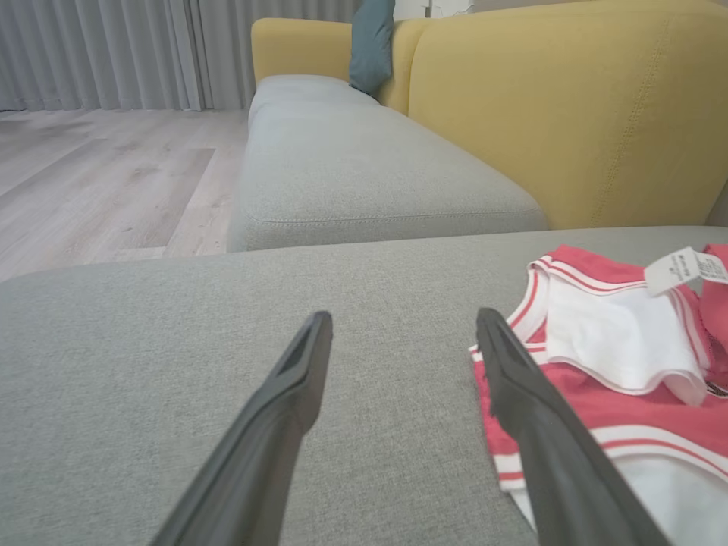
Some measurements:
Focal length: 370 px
The segment joining the spot at x=89, y=409 and the garment at x=675, y=395 has a length of 35cm.
The segment joining the spot at x=124, y=237 and the spot at x=452, y=519 has a length of 135cm.
The segment joining the spot at x=120, y=224 and the spot at x=702, y=375 has a length of 153cm.
